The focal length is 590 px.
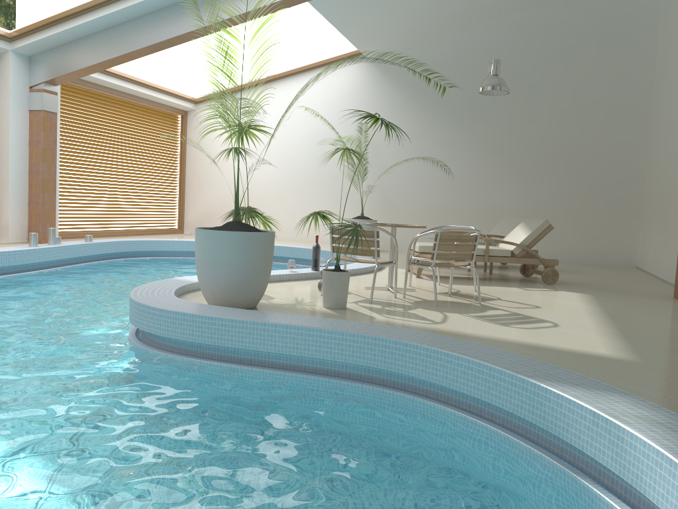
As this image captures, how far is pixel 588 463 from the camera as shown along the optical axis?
2671mm

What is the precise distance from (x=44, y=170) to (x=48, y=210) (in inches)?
26.0

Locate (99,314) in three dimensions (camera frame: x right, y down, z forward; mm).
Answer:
(-2276, 570, 5582)

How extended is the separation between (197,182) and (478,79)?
7.00 m

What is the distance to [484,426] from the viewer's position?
125 inches

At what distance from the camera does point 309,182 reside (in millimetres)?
13499

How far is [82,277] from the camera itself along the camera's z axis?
798 cm

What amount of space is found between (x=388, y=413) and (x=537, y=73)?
10.3 meters

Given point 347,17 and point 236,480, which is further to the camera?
point 347,17

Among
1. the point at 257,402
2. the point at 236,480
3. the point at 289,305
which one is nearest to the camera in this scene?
the point at 236,480

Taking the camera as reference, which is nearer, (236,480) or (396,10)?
(236,480)

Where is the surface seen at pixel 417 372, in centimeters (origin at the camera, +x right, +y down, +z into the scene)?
(48, 72, 356)

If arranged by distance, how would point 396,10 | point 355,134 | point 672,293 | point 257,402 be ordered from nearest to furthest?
point 257,402 < point 672,293 < point 396,10 < point 355,134

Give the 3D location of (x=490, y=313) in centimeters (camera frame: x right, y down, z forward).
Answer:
(137, 53, 528)

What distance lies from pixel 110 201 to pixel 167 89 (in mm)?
2811

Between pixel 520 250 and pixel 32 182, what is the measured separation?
785 centimetres

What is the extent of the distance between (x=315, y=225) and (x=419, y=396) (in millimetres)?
2297

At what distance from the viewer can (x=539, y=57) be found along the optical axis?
1178 cm

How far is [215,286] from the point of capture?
467cm

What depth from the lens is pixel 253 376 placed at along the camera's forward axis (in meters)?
3.86

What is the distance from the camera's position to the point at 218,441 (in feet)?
9.14

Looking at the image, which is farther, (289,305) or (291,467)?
(289,305)

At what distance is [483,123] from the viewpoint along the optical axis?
40.0ft
